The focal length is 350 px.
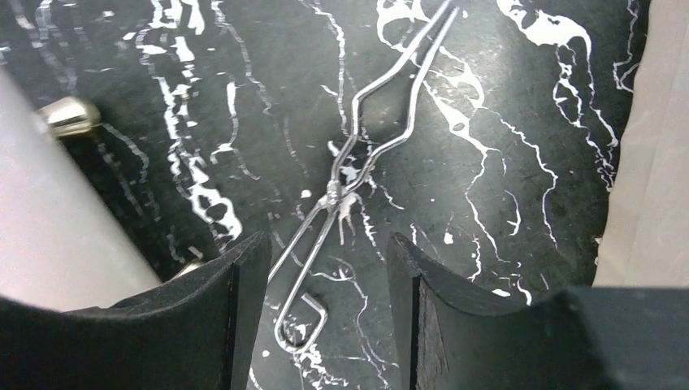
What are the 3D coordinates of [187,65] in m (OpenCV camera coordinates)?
(-0.094, -0.079, 0.209)

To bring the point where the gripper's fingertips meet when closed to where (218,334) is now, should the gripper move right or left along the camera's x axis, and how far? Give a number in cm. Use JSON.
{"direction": "left", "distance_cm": 2.3}

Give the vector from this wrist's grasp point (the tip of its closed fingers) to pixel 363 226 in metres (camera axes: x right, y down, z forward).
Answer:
(0.019, -0.001, 0.069)

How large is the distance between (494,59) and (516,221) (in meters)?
0.090

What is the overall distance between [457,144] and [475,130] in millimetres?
12

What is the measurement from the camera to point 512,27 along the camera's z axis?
0.178 meters

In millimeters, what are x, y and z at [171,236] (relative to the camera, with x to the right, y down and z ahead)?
(-120, 26, 241)

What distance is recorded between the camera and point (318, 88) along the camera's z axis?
7.89 inches

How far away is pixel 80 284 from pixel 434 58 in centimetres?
19.2

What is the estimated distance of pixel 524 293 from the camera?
0.213 m

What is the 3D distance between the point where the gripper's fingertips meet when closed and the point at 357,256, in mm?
79

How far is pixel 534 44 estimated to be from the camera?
7.01 inches

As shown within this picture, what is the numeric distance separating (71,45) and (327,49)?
0.533 ft

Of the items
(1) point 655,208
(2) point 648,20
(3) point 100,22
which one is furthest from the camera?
(3) point 100,22

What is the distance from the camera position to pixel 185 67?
209 mm

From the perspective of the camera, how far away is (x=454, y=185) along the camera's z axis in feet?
0.666

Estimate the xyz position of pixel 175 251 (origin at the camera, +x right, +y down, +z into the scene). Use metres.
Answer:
(-0.118, 0.037, 0.244)

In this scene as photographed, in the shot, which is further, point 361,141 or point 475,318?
point 361,141

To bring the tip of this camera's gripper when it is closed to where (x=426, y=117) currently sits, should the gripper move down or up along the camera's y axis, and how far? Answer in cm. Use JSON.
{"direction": "up", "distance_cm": 6.3}

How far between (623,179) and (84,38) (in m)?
0.313

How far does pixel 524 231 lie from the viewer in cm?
20.4

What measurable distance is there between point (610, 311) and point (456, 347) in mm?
30

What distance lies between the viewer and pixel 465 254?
0.213 m

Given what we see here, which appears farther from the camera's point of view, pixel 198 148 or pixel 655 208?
pixel 198 148

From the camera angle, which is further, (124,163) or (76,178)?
(124,163)

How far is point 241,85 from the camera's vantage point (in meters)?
0.207

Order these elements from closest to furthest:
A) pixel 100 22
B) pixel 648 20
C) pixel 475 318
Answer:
1. pixel 475 318
2. pixel 648 20
3. pixel 100 22
